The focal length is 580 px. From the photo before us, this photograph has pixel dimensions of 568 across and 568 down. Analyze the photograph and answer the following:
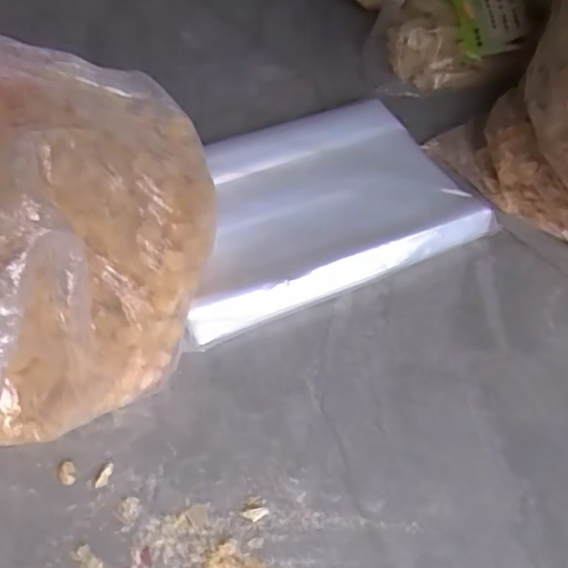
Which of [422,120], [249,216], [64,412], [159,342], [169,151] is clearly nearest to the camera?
[64,412]

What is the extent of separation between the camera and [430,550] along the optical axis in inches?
18.47

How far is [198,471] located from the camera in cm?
49.7

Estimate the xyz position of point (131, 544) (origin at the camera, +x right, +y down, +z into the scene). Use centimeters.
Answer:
(-12.2, 20.9, 46.4)

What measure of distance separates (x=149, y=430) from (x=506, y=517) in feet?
1.030

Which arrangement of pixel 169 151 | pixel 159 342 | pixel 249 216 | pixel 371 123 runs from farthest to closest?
pixel 371 123, pixel 249 216, pixel 169 151, pixel 159 342

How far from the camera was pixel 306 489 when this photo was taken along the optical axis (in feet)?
1.618

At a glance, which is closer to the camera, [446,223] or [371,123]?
[446,223]

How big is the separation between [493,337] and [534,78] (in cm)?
28.1

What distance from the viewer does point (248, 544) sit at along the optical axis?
0.465 m

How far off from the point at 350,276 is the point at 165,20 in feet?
1.674

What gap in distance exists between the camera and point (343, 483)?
497 millimetres

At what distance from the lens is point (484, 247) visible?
0.650m

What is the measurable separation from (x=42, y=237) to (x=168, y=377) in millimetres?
225

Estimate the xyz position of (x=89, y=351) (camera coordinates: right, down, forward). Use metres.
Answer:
(-0.160, 0.056, 0.479)

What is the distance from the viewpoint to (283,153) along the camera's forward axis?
686 mm

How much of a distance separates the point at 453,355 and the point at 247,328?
203mm

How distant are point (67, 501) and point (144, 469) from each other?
0.065 metres

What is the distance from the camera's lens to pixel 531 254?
0.652m

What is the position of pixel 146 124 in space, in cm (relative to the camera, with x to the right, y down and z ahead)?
(-13.9, -16.3, 59.0)

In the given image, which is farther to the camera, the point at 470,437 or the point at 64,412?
the point at 470,437

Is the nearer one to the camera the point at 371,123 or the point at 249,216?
the point at 249,216

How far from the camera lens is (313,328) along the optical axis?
0.583 m
